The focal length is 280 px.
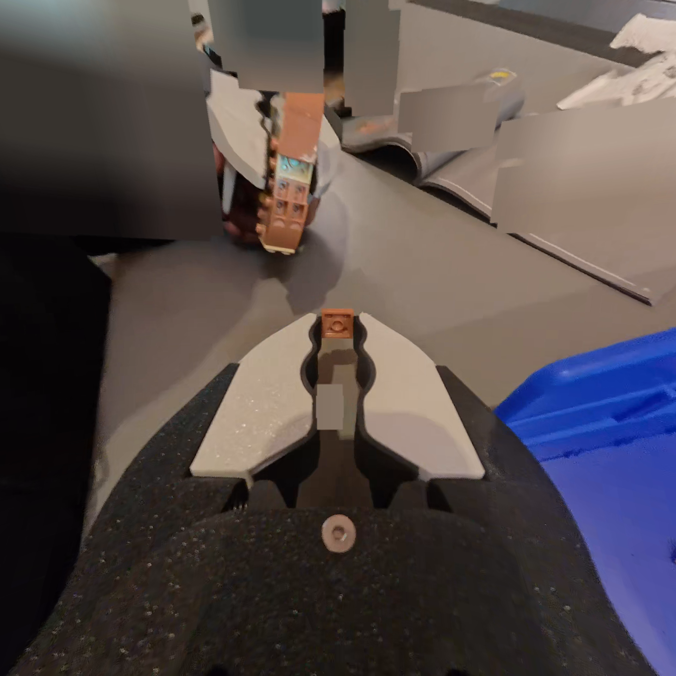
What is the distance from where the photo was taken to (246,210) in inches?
8.51

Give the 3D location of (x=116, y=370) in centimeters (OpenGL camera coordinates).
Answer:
(-18.1, -2.7, -23.1)

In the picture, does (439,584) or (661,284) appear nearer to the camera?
(439,584)

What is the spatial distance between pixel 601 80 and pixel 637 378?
14.32 inches

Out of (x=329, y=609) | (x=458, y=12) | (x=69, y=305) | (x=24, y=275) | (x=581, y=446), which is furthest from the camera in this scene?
(x=458, y=12)

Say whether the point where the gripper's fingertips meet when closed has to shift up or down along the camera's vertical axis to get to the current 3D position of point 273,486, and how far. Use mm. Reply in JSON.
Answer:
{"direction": "down", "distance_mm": 41}

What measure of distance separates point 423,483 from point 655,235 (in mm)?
246

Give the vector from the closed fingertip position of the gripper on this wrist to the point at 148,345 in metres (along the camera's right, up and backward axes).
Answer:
(-0.159, -0.016, -0.094)

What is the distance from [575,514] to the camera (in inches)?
4.97

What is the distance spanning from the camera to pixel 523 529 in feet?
0.18

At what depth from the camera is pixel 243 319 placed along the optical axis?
23.0cm

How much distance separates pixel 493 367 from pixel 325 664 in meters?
0.16

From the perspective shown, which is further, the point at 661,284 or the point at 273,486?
the point at 661,284

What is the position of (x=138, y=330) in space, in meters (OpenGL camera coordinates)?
(-0.175, 0.007, -0.249)

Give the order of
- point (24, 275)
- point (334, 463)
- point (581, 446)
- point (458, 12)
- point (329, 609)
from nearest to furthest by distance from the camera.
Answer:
point (329, 609) < point (581, 446) < point (334, 463) < point (24, 275) < point (458, 12)

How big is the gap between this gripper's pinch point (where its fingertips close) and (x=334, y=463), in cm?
8.2

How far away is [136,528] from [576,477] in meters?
0.17

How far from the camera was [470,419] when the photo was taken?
7.6 cm

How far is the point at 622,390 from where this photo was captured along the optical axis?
0.08 m

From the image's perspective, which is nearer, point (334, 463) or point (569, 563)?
point (569, 563)

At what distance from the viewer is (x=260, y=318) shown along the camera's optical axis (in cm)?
22.6

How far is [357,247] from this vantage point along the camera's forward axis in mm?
242

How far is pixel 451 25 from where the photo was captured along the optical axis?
0.43 metres

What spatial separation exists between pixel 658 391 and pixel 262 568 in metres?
0.11

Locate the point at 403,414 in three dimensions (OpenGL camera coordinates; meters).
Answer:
(0.018, -0.021, -0.077)

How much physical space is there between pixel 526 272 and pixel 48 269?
14.39 inches

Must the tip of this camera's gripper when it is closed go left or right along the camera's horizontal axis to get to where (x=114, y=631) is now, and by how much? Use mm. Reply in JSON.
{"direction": "left", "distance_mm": 31}
